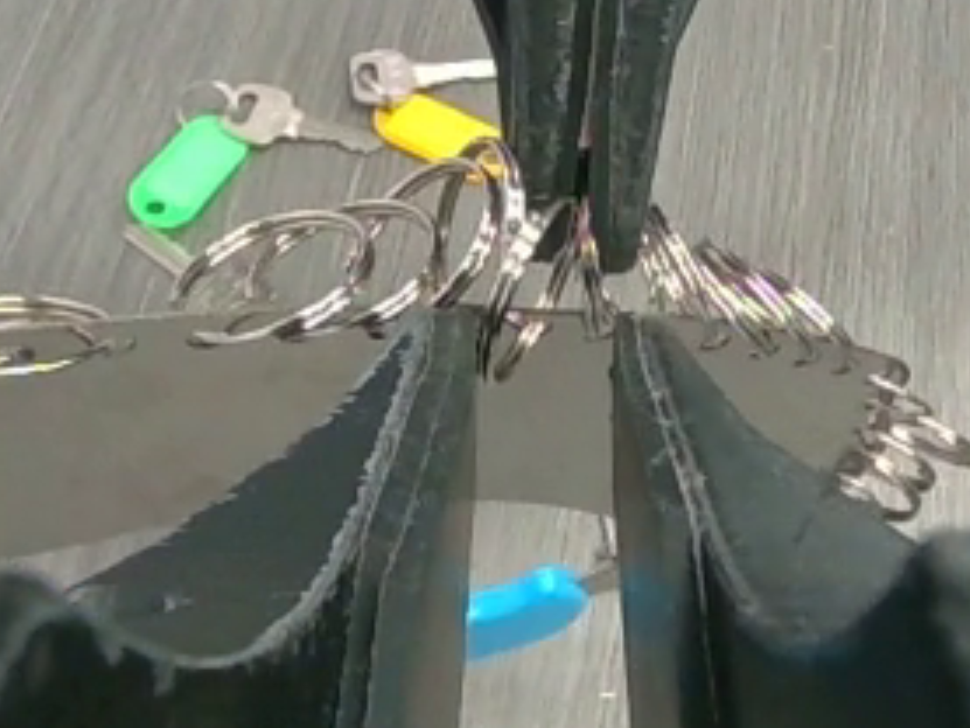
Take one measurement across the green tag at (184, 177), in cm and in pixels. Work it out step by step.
Actual size ≈ 4.1 cm
Edge pixels: (139, 223), (228, 134)
Apparent size = √((228 - 139)² + (223 - 134)²) = 126 px
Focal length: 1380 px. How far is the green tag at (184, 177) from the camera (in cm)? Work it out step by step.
Depth = focal length · actual size / apparent size = 1380 · 4.1 / 126 = 44.9 cm
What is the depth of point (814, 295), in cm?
43.6
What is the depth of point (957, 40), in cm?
49.9
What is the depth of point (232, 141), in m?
0.445
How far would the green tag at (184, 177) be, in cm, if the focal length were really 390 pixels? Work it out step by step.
Depth = focal length · actual size / apparent size = 390 · 4.1 / 126 = 12.7 cm
